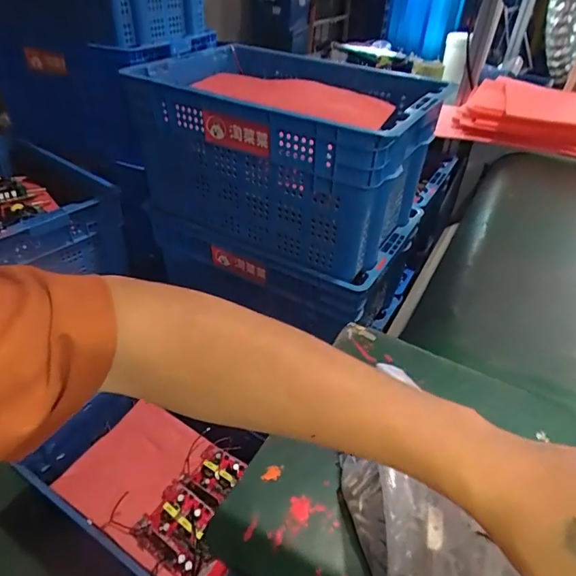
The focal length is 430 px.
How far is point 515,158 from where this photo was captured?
1.07m

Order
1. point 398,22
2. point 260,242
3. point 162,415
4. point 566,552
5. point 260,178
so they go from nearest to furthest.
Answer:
point 566,552
point 260,178
point 260,242
point 162,415
point 398,22

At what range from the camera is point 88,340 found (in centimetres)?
20.9

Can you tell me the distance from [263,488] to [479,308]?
110.4 cm

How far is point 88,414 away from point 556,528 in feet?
3.70

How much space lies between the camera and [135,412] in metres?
1.10

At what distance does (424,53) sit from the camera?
5.640 feet

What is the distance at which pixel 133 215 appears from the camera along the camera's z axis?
1.09 meters

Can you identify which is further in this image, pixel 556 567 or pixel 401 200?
pixel 401 200

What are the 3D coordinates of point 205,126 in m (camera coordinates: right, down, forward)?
(-0.158, -0.307, 0.827)

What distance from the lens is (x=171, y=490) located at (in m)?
0.95

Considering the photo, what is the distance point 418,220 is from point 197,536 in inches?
33.77

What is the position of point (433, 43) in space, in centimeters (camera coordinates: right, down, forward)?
(55.9, -93.9, 167.1)

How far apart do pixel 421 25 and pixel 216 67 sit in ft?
3.23

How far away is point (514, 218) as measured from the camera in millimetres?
1148

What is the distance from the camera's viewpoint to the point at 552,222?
114.0 centimetres

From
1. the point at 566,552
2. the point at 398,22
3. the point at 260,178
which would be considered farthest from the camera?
the point at 398,22

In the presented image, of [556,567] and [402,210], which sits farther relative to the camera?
[402,210]

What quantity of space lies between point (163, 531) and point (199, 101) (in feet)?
2.77

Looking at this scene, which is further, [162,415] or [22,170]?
[22,170]

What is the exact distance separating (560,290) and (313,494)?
44.24 inches

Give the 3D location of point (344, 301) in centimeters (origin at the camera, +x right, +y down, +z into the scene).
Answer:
(11.6, 2.7, 89.8)

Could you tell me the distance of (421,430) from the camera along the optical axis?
0.21 metres
